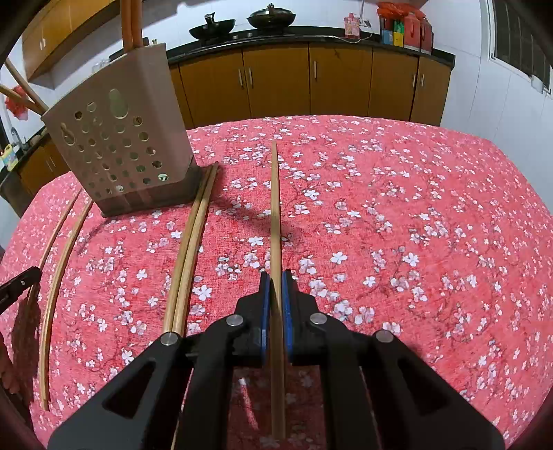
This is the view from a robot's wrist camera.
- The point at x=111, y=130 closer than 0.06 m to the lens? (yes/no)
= No.
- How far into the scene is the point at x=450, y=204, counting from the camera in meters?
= 0.164
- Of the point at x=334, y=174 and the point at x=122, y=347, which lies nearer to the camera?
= point at x=122, y=347
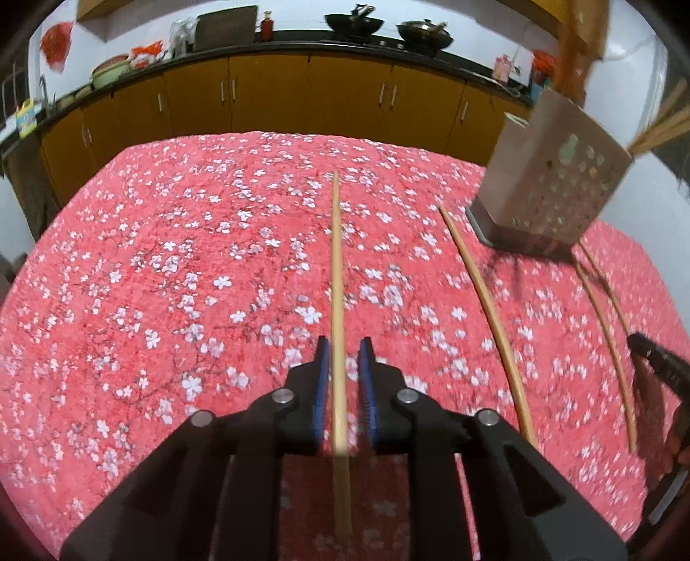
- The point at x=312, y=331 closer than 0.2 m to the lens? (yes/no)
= Yes.
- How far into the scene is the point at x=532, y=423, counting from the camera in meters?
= 0.108
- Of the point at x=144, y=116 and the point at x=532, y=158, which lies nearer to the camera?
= point at x=532, y=158
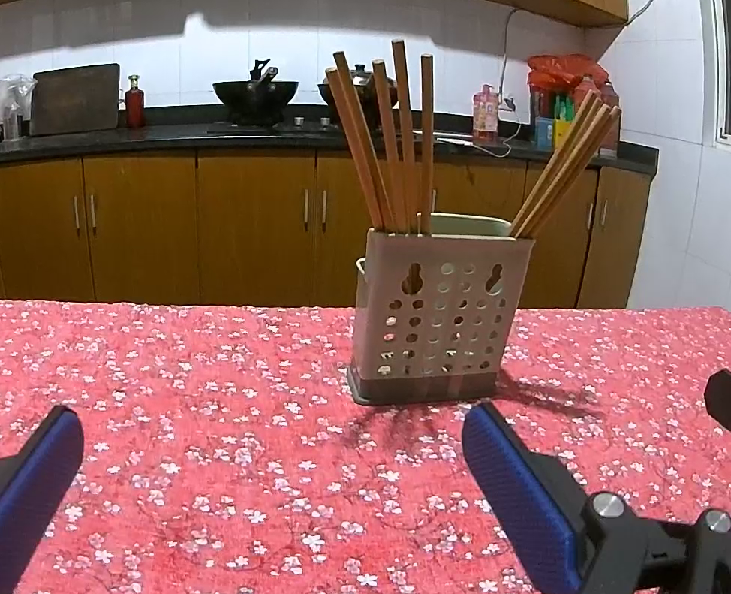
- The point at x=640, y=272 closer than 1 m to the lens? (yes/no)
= No.
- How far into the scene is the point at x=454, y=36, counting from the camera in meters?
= 1.914
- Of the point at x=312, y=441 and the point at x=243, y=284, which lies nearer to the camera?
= point at x=312, y=441
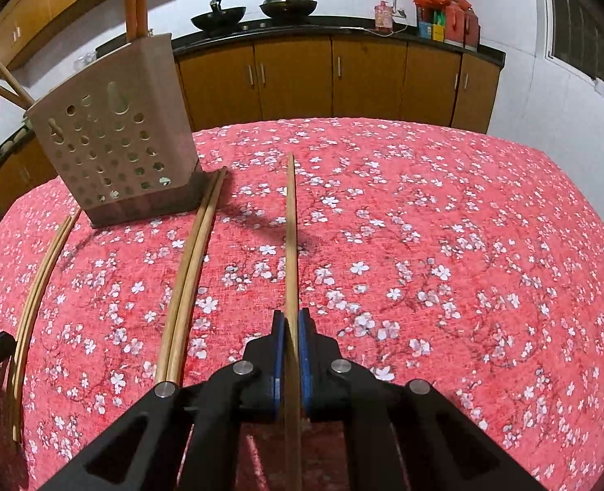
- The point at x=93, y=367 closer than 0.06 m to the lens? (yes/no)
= No.
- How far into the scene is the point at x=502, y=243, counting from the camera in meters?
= 0.161
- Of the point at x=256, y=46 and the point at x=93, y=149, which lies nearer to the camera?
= point at x=93, y=149
